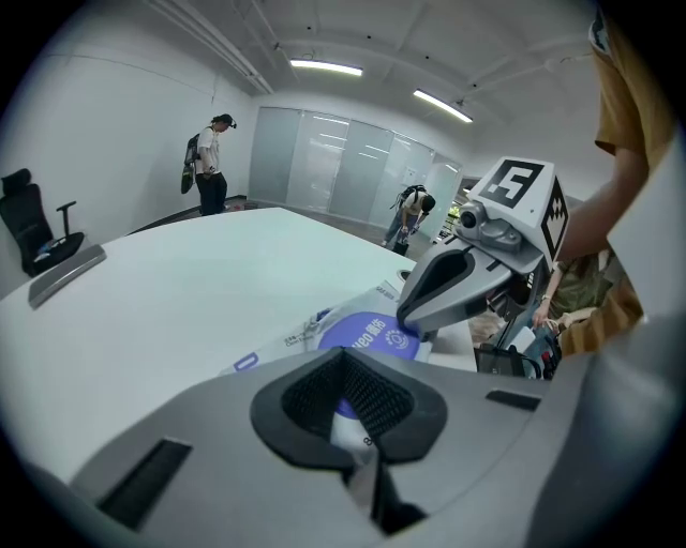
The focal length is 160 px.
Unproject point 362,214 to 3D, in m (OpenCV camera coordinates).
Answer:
(0.594, -1.528, 4.182)

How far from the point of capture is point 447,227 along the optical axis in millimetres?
4455

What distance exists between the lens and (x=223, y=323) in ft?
0.445

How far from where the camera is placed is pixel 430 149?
3.254m

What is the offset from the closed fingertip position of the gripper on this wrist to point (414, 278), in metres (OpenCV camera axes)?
(0.064, -0.046, 0.040)

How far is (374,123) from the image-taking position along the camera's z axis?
2995 millimetres

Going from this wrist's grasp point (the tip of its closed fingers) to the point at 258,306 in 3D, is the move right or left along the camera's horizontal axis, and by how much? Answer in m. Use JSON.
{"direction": "left", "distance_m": 0.100}

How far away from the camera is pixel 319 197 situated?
391.6 centimetres

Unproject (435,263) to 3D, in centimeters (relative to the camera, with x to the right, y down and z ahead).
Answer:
(9.2, -0.7, 14.3)

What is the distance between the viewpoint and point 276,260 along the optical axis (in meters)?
0.251

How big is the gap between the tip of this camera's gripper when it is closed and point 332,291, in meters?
0.120

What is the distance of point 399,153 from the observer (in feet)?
11.041

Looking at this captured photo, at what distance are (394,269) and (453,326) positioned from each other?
16.9cm

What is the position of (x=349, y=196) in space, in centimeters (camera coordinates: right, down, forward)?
(23.7, -193.1, 392.8)

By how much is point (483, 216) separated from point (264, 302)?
0.243 m

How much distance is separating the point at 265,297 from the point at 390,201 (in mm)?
4499

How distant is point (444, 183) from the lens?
3.713 meters

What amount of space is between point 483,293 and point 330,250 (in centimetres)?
28.1

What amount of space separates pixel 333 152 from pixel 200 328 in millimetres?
4366

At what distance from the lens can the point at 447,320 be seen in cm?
11.2

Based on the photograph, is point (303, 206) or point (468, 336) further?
point (303, 206)

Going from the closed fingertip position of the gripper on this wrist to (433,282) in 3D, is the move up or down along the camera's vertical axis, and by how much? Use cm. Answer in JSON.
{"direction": "up", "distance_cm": 4.3}

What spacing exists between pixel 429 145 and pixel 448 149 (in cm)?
60.1

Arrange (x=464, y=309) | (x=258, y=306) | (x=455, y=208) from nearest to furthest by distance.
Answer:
1. (x=464, y=309)
2. (x=258, y=306)
3. (x=455, y=208)

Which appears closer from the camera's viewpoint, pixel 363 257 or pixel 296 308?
pixel 296 308

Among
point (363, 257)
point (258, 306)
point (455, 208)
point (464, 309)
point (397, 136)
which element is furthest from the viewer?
point (455, 208)
